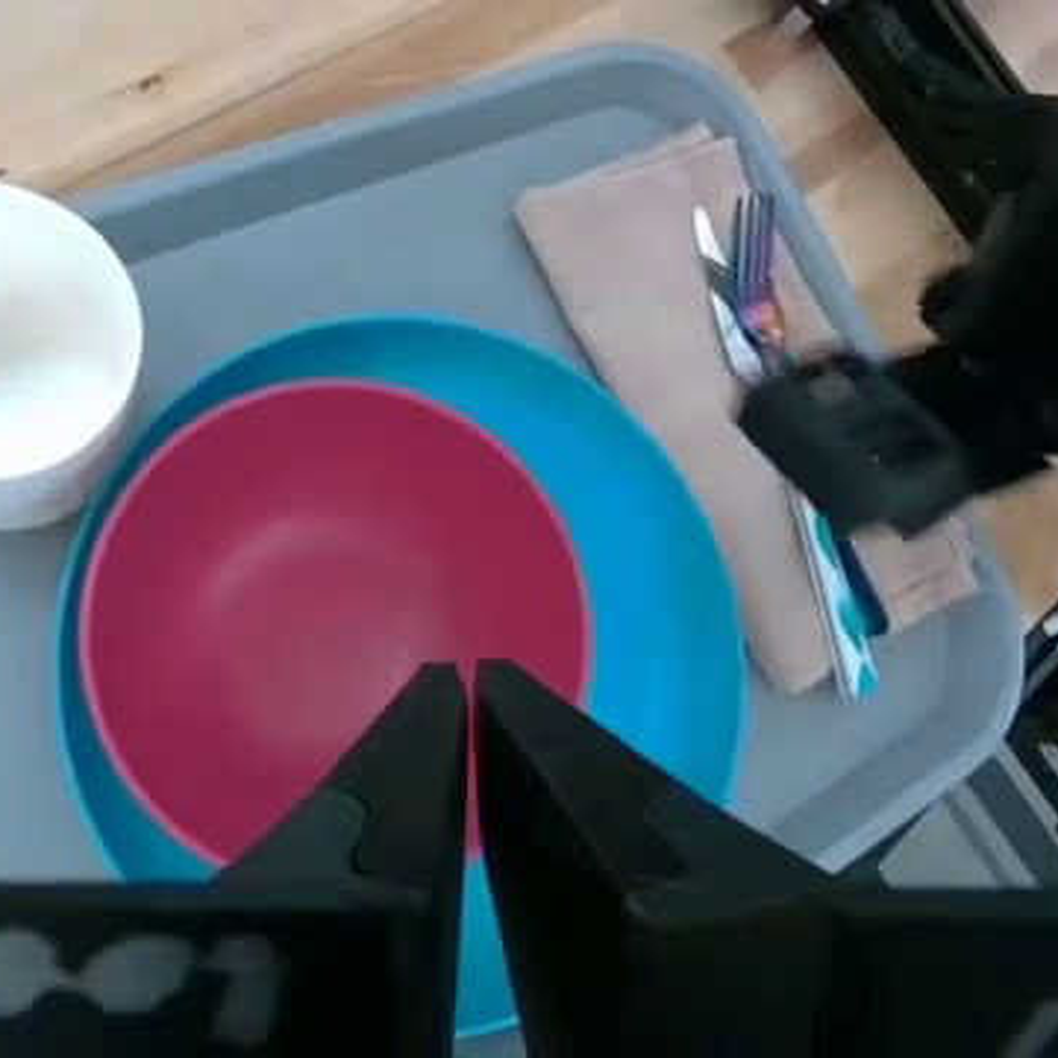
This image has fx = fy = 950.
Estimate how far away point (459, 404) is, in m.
0.39
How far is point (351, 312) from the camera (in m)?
0.39
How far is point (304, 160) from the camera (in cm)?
38.9
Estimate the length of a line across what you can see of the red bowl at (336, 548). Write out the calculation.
True size ≈ 15.0 cm
Edges: (87, 695), (540, 490)
Apparent size = √((540 - 87)² + (695 - 490)²) = 497 px
